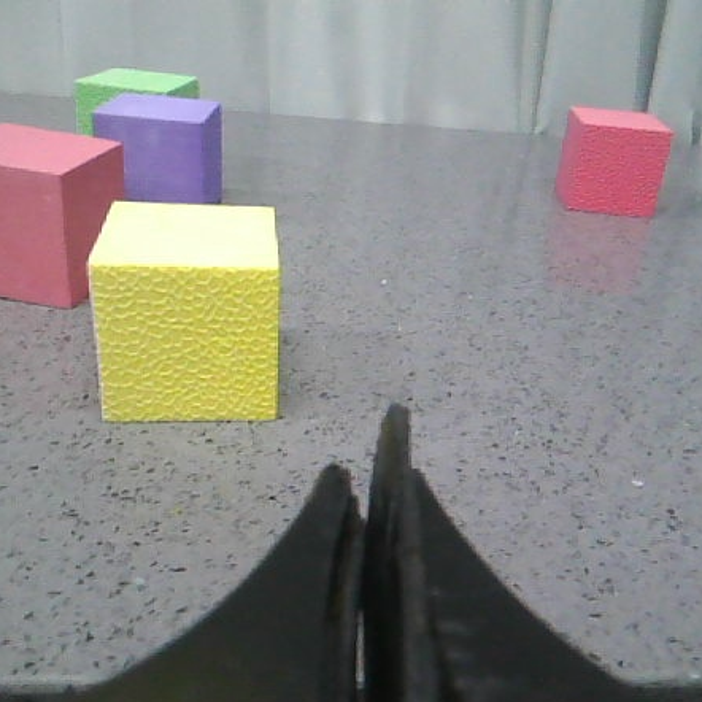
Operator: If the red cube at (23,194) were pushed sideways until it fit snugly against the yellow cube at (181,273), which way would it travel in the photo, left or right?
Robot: right
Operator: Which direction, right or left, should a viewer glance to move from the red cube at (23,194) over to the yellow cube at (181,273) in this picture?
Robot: right
